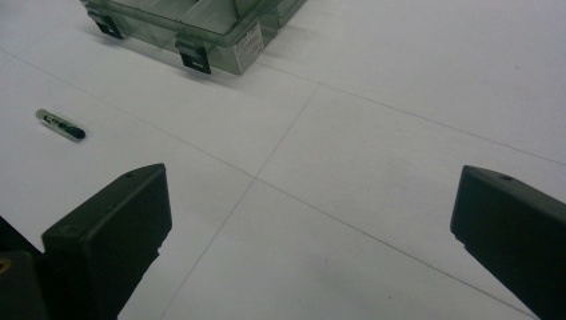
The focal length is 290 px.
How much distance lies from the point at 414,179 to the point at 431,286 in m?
0.062

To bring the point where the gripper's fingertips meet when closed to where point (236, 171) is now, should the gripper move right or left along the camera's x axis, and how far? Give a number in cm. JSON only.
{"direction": "left", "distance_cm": 3.9}

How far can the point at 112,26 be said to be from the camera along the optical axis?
271mm

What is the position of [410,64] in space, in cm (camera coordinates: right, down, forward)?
(10.1, -7.6, 22.7)

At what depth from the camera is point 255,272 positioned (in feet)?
0.535

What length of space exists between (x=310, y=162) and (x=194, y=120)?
0.321 ft

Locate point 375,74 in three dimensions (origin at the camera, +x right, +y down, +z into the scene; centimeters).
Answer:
(7.4, -6.8, 22.6)

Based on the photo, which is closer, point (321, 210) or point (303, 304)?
point (303, 304)

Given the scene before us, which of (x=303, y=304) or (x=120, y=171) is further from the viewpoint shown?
(x=120, y=171)

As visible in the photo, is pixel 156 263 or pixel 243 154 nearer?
pixel 156 263

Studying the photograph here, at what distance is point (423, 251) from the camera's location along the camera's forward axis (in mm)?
158

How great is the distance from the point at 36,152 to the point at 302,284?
0.230 m

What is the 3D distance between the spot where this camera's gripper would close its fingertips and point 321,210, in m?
0.069

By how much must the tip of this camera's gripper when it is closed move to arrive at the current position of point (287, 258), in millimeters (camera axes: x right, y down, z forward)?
(-6, 47, 53)

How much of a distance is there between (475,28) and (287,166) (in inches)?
7.81

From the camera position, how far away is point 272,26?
0.816ft

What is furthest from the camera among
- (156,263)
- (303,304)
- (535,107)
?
(535,107)

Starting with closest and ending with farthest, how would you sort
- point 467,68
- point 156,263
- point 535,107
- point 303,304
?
point 303,304 → point 156,263 → point 535,107 → point 467,68

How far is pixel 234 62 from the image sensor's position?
22.5 centimetres

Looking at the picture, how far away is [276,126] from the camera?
0.697 ft

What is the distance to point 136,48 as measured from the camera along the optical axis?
0.280 m

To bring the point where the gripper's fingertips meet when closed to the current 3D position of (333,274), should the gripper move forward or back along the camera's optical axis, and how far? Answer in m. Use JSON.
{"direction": "forward", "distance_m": 0.045}

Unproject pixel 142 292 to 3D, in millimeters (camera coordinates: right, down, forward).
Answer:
(-80, 76, 165)

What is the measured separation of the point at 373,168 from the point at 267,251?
84 mm

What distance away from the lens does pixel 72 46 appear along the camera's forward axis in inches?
11.65

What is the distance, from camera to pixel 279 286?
15.8cm

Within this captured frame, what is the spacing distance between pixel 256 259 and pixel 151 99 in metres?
0.163
